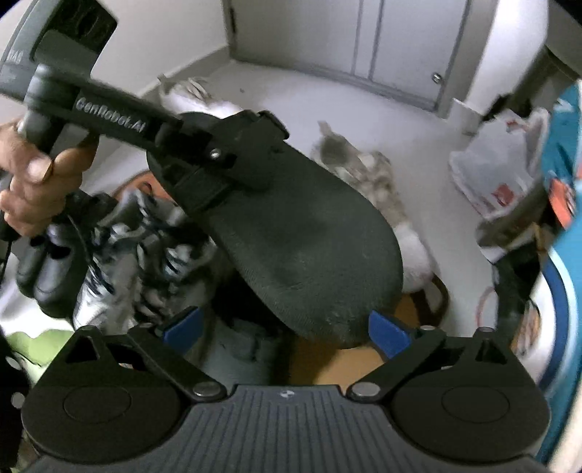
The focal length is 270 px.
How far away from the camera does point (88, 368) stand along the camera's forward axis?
0.055 meters

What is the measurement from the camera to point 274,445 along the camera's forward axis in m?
0.041

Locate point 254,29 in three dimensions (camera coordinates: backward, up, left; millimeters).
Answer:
(-657, 697, 106)

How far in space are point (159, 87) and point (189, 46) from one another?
0.571 ft

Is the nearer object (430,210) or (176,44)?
(430,210)

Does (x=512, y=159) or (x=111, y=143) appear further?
(x=111, y=143)

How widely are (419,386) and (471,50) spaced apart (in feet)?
2.429

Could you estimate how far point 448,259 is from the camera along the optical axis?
1.340 ft

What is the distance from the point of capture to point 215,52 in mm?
700

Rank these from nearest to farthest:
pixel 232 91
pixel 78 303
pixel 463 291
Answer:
pixel 78 303 → pixel 463 291 → pixel 232 91

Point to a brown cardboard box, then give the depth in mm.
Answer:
(363, 363), 332 mm

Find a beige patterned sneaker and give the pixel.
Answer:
(363, 174)

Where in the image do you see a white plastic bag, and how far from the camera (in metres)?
(498, 171), 0.364 metres

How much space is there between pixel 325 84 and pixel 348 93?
0.251 ft

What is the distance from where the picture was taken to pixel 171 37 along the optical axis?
0.537 metres

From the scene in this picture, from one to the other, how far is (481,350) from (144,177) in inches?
23.75

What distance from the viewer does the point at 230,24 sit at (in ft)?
2.166

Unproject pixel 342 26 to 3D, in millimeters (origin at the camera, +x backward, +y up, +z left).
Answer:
(-544, 600, -150)

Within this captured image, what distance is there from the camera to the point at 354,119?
1.939 feet

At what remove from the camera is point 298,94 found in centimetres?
64.9
